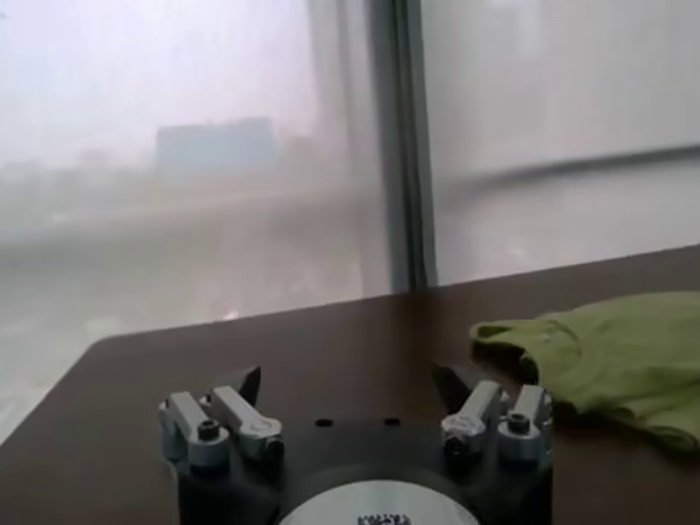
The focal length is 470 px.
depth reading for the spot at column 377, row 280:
88.3cm
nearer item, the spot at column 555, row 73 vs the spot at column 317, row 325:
the spot at column 317, row 325
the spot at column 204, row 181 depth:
78.6cm
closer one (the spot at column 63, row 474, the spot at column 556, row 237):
the spot at column 63, row 474
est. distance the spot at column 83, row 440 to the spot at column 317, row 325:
29.9cm
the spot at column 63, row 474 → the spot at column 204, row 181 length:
50.8cm
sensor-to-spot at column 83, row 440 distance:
43.5cm
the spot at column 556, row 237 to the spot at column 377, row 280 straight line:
36.3cm
